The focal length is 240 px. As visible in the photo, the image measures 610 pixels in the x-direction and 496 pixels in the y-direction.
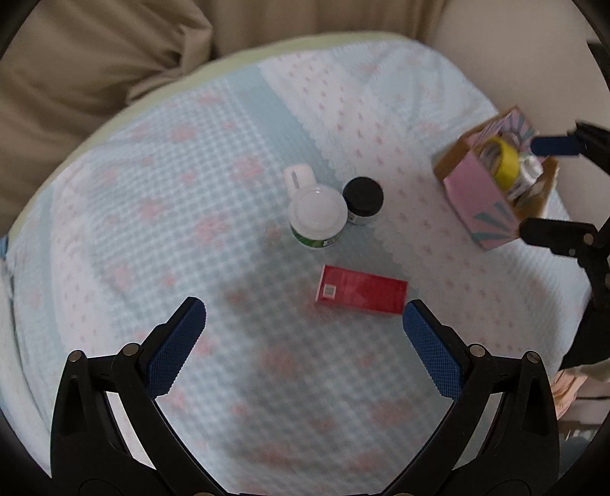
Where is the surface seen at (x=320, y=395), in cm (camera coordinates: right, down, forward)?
(1.9, 20.1, 24.5)

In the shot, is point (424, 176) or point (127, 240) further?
point (424, 176)

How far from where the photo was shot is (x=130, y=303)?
0.871 feet

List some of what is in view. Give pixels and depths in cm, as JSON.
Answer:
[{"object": "red box", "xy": [361, 289], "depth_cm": 25.6}]

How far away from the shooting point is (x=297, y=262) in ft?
0.986

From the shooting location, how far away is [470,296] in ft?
0.947

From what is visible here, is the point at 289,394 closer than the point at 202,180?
Yes

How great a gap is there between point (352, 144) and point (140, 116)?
461 mm

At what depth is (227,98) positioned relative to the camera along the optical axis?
15.32 inches

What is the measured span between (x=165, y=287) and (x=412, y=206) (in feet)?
1.246

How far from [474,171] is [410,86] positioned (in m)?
0.303

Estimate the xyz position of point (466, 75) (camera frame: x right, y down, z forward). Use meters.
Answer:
(0.618, -0.613, 0.582)

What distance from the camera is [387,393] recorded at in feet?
0.801

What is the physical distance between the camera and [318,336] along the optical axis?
0.271 meters

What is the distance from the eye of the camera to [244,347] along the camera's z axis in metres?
0.262

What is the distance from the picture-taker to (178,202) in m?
0.319

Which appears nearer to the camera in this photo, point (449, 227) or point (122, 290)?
point (122, 290)
